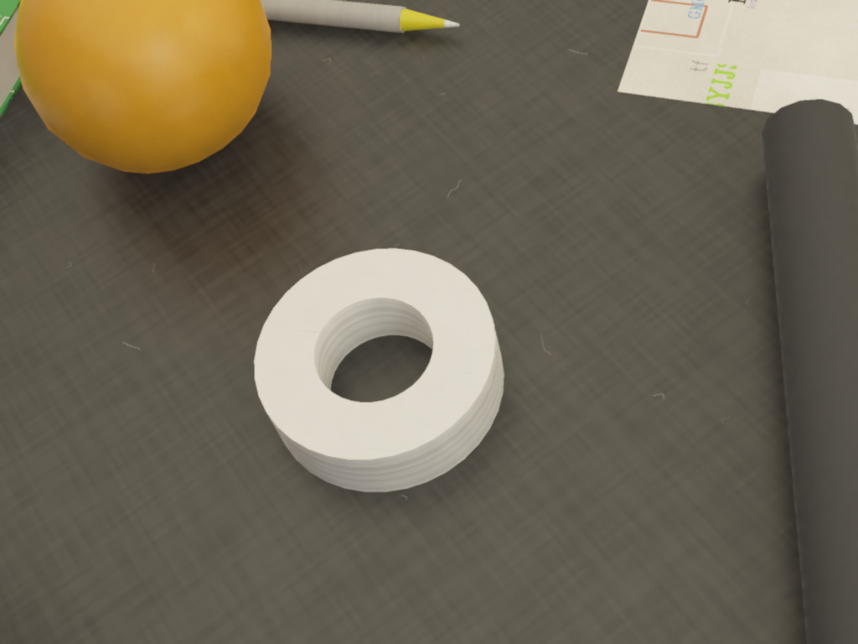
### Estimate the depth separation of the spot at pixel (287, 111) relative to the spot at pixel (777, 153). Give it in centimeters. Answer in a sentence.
The spot at pixel (287, 111) is more remote from the camera than the spot at pixel (777, 153) by 6.8 centimetres.

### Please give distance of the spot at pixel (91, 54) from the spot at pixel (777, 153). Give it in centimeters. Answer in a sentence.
The actual distance between the spot at pixel (91, 54) and the spot at pixel (777, 153) is close to 18.9 centimetres.

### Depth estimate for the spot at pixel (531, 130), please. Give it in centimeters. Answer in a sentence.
Relative to the camera, the spot at pixel (531, 130) sits at a depth of 38.7 centimetres.

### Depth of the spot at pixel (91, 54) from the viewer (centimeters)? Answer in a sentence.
The spot at pixel (91, 54) appears at a camera distance of 34.9 centimetres.

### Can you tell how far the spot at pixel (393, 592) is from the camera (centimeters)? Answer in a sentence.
The distance from the camera to the spot at pixel (393, 592) is 31.4 centimetres.

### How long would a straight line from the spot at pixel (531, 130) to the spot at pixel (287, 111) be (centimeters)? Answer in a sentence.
The spot at pixel (287, 111) lies at a distance from the spot at pixel (531, 130) of about 8.0 centimetres.

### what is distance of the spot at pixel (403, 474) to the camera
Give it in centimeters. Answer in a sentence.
The distance between the lens and the spot at pixel (403, 474) is 32.2 centimetres.

